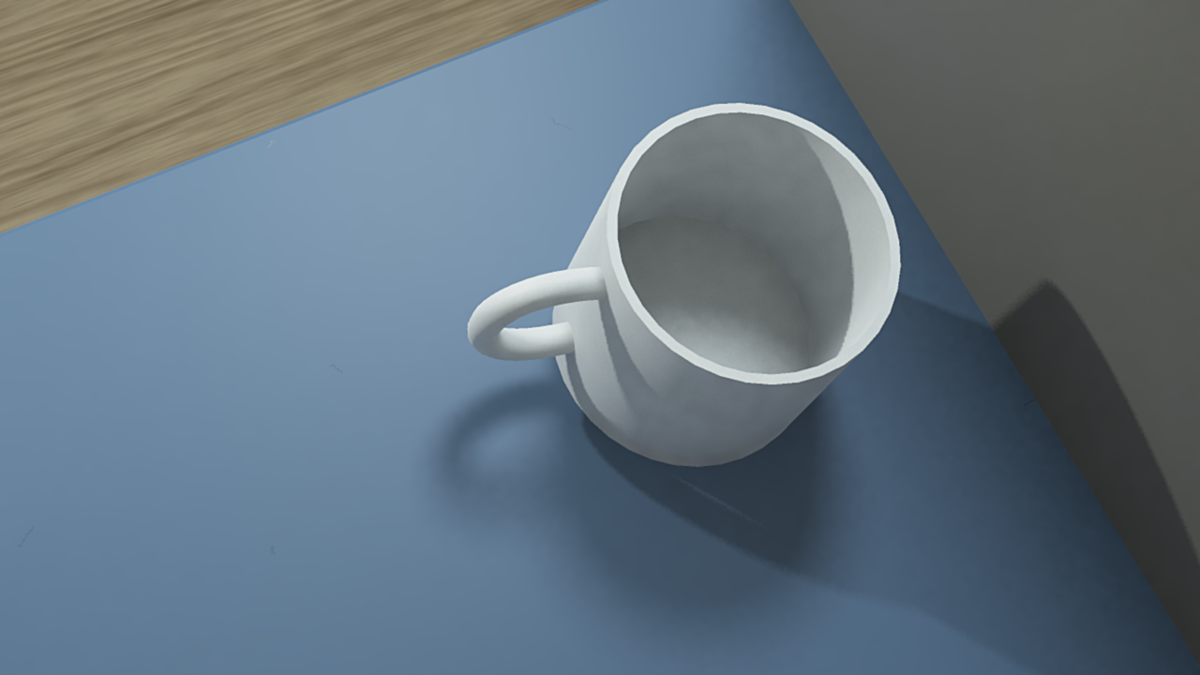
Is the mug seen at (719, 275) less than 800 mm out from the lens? Yes.
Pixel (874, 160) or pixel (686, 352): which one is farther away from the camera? Pixel (874, 160).
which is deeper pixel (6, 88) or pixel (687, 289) Pixel (6, 88).
